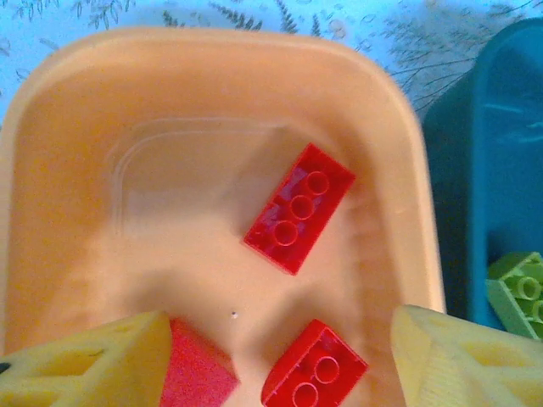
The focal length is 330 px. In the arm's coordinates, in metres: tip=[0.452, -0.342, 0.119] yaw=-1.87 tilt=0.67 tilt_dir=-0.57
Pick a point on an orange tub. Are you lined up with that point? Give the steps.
Orange tub: pixel (151, 139)
Spot straight below the gripper: (245, 298)
Gap right in the image ≈ -0.053 m
Gap up in the image ≈ 0.086 m
Image right, in the arm's axes = (cos(yaw), sin(yaw)) = (cos(-1.87), sin(-1.87)) = (-0.295, -0.956)
Image up, in the arm's axes = (-sin(yaw), cos(yaw)) = (0.956, -0.295)
Move = gap right × image right + gap up × image up = -0.053 × (-0.295, -0.956) + 0.086 × (0.956, -0.295) = (0.098, 0.025) m
New position = tip + move = (0.452, -0.342) + (0.098, 0.025) = (0.550, -0.317) m
Length of the move = √(0.098² + 0.025²) = 0.101 m
Lined up (within 0.02 m)? 0.101 ≥ 0.02, so no
